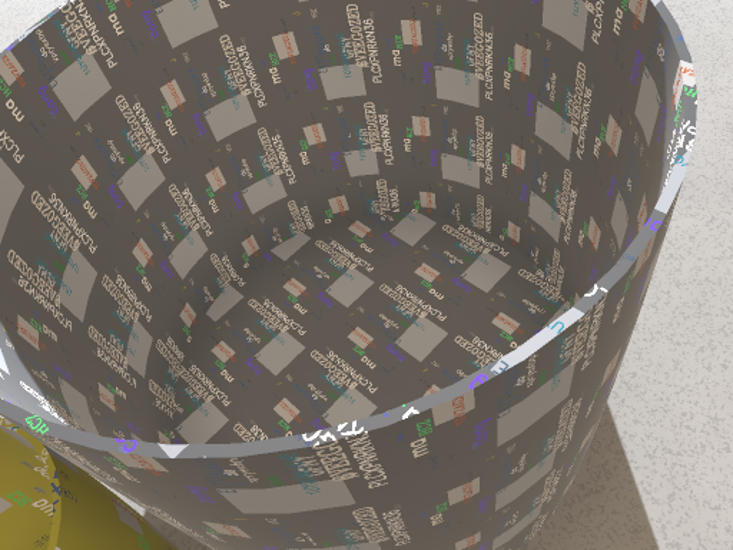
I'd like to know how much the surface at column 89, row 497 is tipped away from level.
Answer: 89 degrees
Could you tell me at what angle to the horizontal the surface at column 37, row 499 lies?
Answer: 88 degrees
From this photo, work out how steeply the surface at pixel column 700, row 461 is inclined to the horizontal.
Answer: 0 degrees
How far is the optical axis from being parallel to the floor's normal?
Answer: 38 degrees
